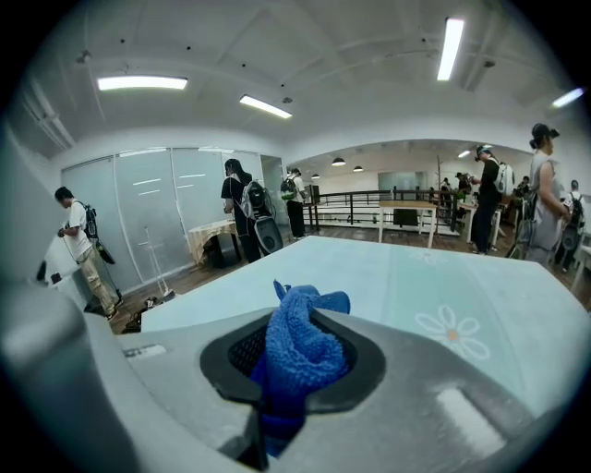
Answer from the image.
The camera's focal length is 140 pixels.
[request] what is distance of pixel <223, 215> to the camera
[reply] 2.89 m.
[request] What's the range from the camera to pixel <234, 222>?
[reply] 2.05 m.
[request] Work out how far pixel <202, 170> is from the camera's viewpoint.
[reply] 2.39 m.
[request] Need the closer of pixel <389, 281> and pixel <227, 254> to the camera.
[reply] Pixel <389, 281>.
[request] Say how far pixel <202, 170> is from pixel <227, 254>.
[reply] 1.87 m.
